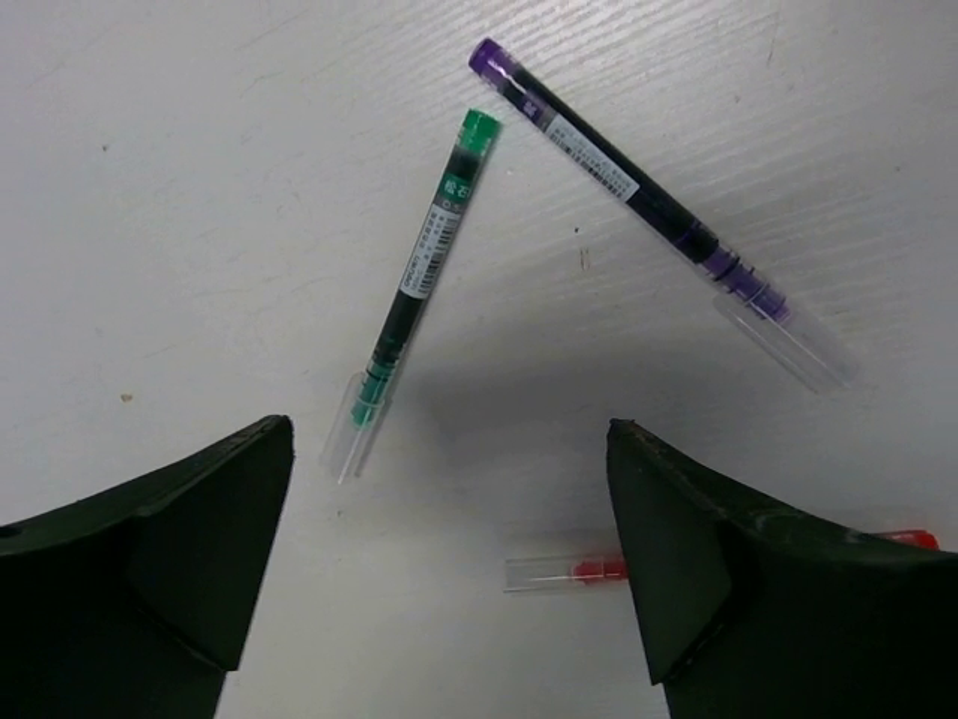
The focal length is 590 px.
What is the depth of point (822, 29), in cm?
14.3
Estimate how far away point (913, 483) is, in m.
0.178
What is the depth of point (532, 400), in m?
0.200
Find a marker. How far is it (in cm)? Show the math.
Position in the image: (756, 307)
Opposite edges: (470, 58), (847, 385)
Apparent span = sqrt((847 - 470)^2 + (385 - 58)^2) = 499 px
True span ≈ 14.4 cm
Distance = focal length * true span / apparent span = 590 * 14.4 / 499 = 17.0 cm
